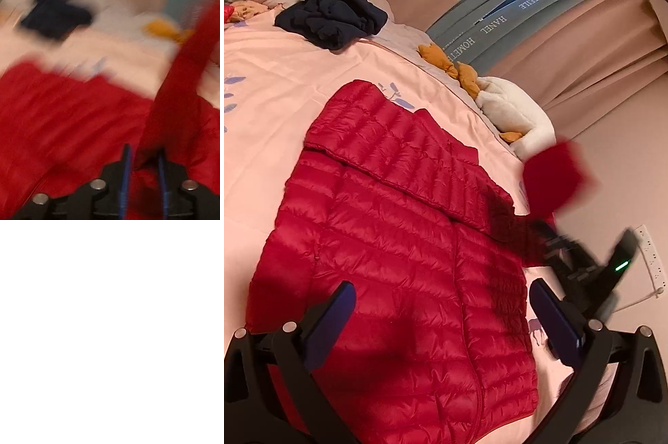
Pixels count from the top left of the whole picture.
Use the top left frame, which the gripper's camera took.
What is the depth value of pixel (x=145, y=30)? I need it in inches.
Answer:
31.5 in.
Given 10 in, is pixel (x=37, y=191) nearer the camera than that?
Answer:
Yes.
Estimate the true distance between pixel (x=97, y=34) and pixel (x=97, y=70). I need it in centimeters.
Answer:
17.0 cm.
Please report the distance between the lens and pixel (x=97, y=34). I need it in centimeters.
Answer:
60.3 cm.
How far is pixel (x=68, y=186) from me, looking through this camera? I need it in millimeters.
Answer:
198 mm.
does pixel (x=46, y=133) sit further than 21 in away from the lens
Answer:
No.
